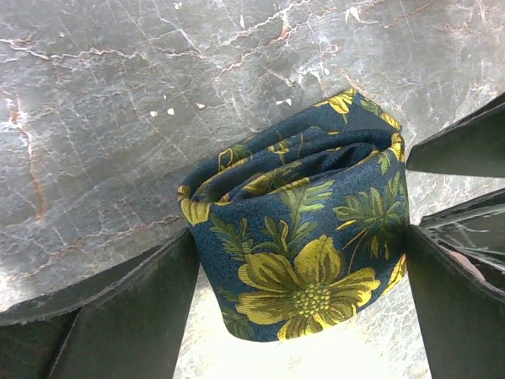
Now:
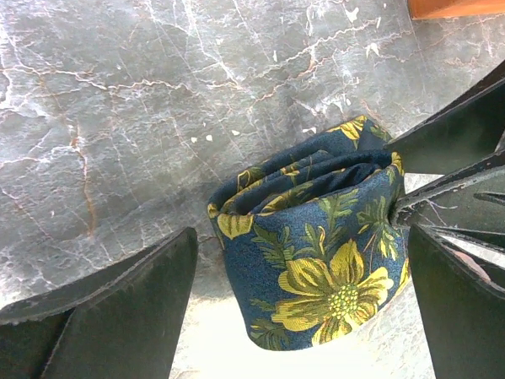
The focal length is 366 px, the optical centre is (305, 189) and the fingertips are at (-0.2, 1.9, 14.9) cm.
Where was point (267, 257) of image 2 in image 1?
[226, 249]
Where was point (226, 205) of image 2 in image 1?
[202, 186]
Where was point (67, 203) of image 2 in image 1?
[10, 185]
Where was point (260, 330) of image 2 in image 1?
[228, 318]
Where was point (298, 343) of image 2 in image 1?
[263, 336]
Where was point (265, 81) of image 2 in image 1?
[232, 49]
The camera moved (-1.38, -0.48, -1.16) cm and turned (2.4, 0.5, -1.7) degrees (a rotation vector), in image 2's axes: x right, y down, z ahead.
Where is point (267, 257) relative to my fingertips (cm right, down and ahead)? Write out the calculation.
In image 1: (226, 249)
Lens distortion: small
Without the rotation = (226, 249) rotated by (-2.4, -0.5, 1.7) degrees = (220, 263)
Parallax in x = 220 - 267 = -47 px
Pixels from centre = 220 - 305 = -85 px
Depth = (focal length · move right - pixels from centre · move ahead) / parallax = (366 · (-1.38) - (-85) · (-1.16)) / (-47) = (-505.08 - 98.6) / (-47) = -603.68 / (-47) = 12.8 cm
Right of the camera = (x - centre x) · depth / focal length = (267 - 305) · 12.8 / 366 = -1.3 cm
Down from the camera = (y - centre y) · depth / focal length = (257 - 189) · 12.8 / 366 = 2.4 cm
From the fingertips = (right, down, depth) - fingertips = (-1.3, 2.4, 12.8) - (-0.2, 1.9, 14.9) = (-1.1, 0.5, -2.1) cm
Would closing now pinch that exact spot? maybe
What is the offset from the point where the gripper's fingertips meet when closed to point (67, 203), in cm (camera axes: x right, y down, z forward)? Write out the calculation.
In image 1: (10, 185)
Lens distortion: small
Without the rotation = (10, 185) rotated by (-2.4, -0.5, 1.7) degrees = (5, 191)
Parallax in x = 5 - 67 = -62 px
Pixels from centre = 5 - 305 = -300 px
Depth = (focal length · move right - pixels from centre · move ahead) / parallax = (366 · (-1.38) - (-300) · (-1.16)) / (-62) = (-505.08 - 348) / (-62) = -853.08 / (-62) = 13.8 cm
Right of the camera = (x - centre x) · depth / focal length = (67 - 305) · 13.8 / 366 = -9.0 cm
Down from the camera = (y - centre y) · depth / focal length = (203 - 189) · 13.8 / 366 = 0.5 cm
From the fingertips = (right, down, depth) - fingertips = (-9.0, 0.5, 13.8) - (-0.2, 1.9, 14.9) = (-8.8, -1.4, -1.1) cm
Would closing now pinch that exact spot? no
